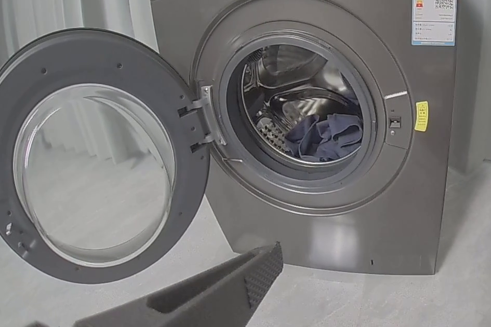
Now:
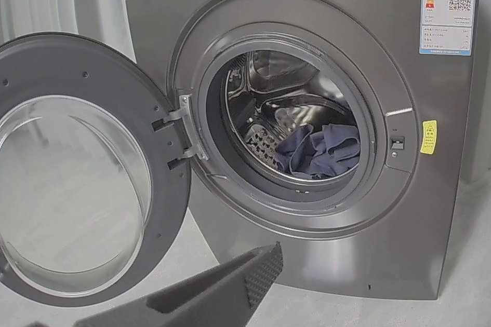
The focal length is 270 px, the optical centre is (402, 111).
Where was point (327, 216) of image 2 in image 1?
[332, 193]
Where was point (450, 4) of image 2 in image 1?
[436, 4]
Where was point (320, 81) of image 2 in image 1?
[325, 75]
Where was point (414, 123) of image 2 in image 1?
[409, 104]
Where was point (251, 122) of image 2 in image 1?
[260, 115]
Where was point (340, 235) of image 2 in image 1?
[344, 211]
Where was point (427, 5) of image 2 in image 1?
[417, 5]
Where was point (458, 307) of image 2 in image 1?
[454, 281]
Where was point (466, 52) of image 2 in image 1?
[450, 42]
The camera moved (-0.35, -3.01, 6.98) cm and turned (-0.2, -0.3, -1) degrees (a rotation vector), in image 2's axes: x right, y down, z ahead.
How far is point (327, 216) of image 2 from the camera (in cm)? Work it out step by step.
In image 1: (332, 193)
Lens distortion: too large to triangulate
Estimated depth: about 47.3 cm
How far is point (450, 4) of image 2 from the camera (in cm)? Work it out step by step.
In image 1: (436, 4)
Lens distortion: too large to triangulate
Estimated depth: about 31.4 cm
